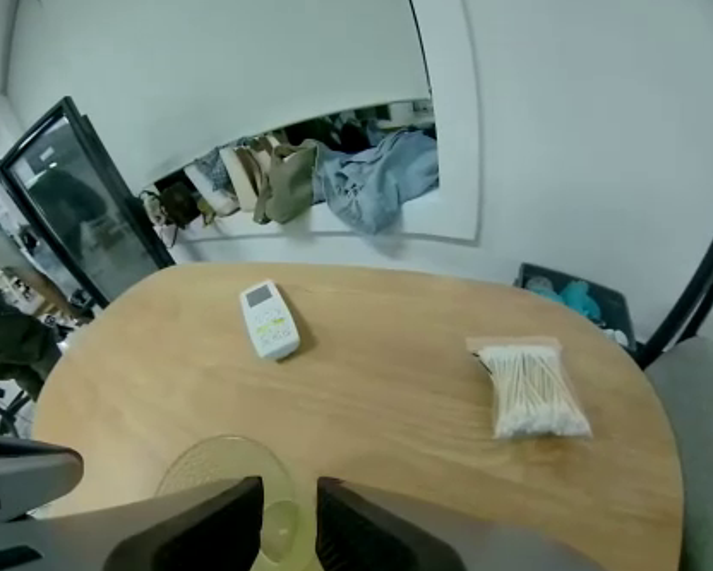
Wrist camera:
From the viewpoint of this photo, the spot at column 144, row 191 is 139.8 cm away.
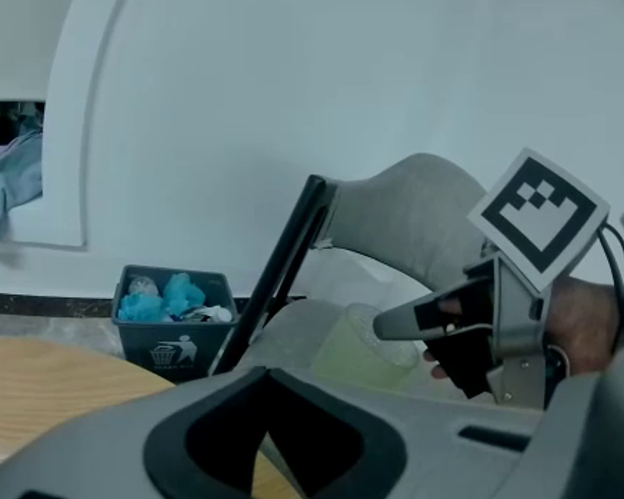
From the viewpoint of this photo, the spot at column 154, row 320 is 33.2 cm away.
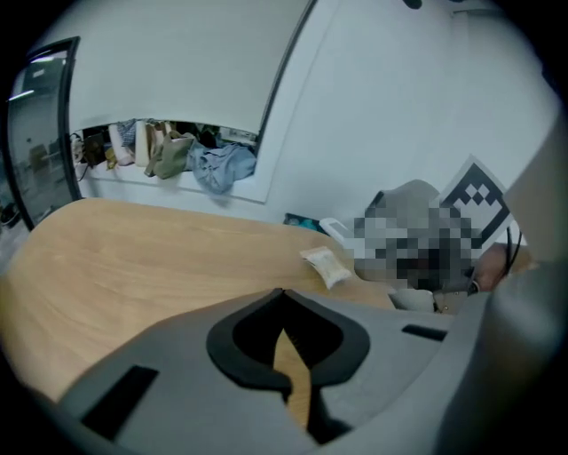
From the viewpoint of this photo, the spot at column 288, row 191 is 76.1 cm away.
